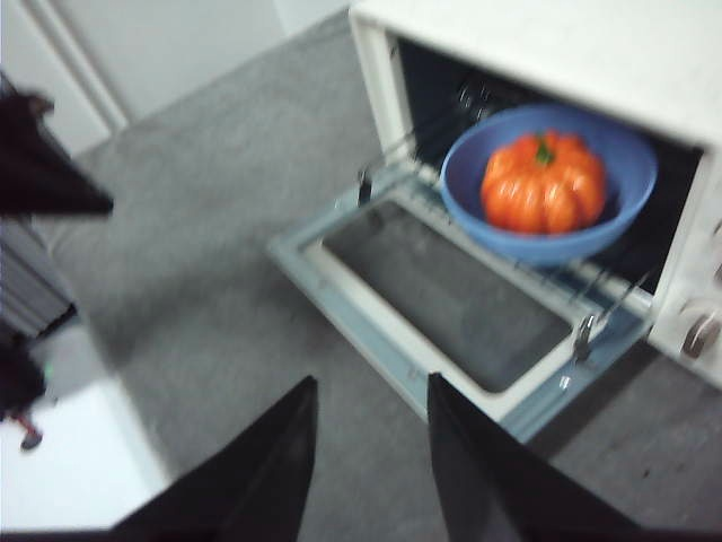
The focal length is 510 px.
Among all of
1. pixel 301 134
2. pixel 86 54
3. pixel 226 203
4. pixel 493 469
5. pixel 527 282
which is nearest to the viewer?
pixel 493 469

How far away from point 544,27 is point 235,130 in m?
0.481

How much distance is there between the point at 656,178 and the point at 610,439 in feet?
0.586

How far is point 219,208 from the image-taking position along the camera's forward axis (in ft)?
1.970

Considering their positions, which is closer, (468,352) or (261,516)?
(261,516)

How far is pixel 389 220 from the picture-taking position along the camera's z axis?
533 millimetres

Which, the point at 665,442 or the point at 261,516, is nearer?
the point at 261,516

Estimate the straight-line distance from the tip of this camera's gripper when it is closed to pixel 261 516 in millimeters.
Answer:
48

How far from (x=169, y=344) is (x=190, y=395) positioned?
2.56 inches

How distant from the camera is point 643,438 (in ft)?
1.146

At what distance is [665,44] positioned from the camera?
28.3 centimetres

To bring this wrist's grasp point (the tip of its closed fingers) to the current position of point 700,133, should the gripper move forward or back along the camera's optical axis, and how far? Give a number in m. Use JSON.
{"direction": "forward", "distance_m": 0.113}

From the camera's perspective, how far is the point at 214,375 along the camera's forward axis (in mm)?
452

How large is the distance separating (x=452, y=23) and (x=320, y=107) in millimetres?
369

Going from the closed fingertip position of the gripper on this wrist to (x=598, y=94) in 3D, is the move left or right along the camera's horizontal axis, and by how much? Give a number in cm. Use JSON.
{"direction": "right", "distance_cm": 11.9}

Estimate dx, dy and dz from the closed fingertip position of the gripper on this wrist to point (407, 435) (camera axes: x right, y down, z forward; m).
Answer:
(0.028, 0.095, 0.261)

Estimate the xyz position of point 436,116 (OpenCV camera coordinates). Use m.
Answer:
(0.058, -0.133, 0.444)

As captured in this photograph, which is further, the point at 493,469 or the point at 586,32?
the point at 586,32

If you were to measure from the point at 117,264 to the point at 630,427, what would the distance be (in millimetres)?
524

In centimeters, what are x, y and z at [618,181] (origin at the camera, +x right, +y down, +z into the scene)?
(16.3, -5.8, 33.4)

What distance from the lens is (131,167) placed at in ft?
2.267

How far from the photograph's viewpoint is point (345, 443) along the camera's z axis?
390mm

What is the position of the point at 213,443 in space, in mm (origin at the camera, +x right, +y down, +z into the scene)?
(-126, 140, 411)

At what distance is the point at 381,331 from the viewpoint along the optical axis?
1.310 ft

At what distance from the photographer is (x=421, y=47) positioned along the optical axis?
1.310ft

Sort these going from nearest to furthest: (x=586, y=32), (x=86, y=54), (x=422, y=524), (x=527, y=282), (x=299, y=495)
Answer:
(x=299, y=495) → (x=586, y=32) → (x=422, y=524) → (x=527, y=282) → (x=86, y=54)

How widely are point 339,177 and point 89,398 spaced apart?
337 millimetres
